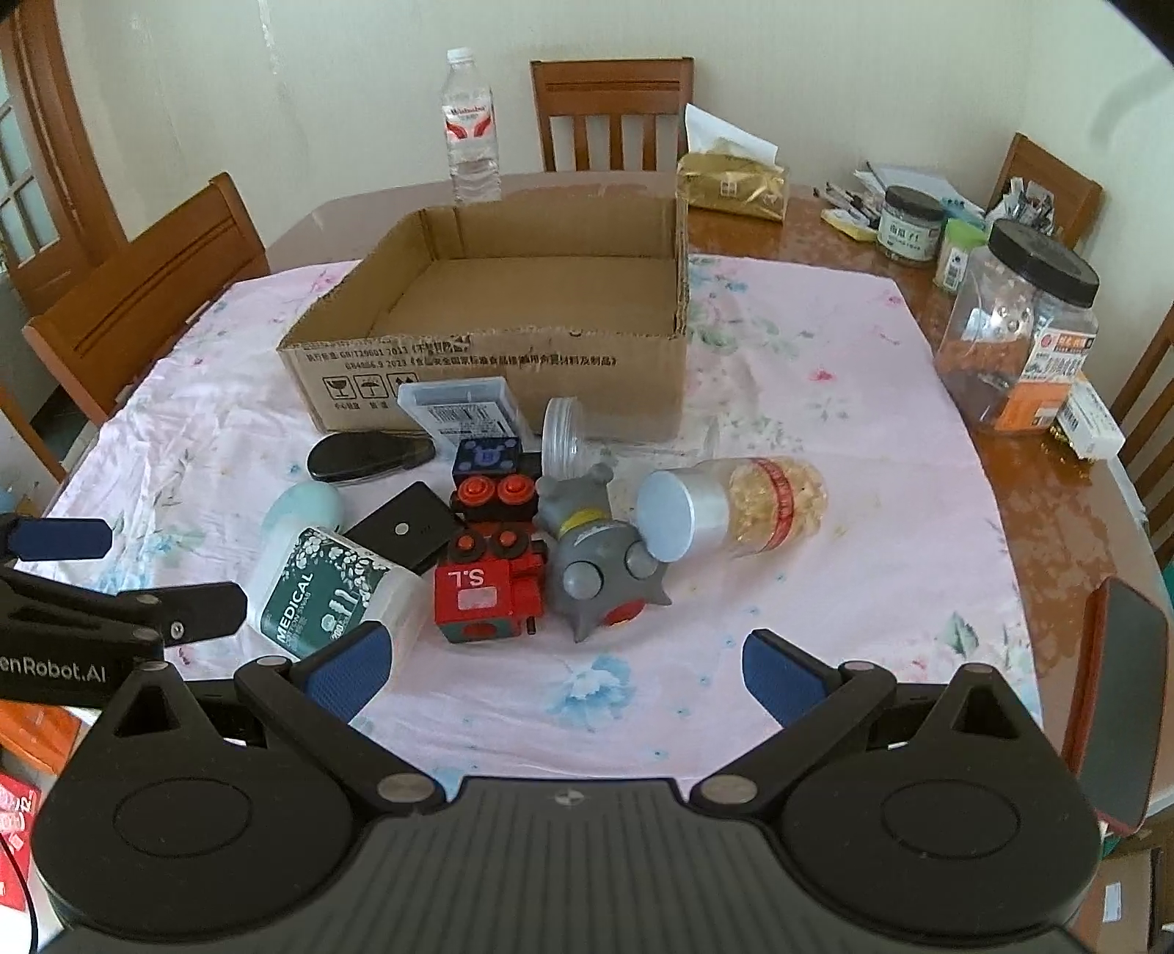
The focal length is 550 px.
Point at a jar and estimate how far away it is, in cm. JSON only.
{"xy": [727, 505], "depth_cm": 21.9}
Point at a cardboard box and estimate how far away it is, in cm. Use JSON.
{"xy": [556, 293], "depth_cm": 43.1}
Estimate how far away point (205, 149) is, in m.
1.17
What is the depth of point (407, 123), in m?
1.16
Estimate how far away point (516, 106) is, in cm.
111.1
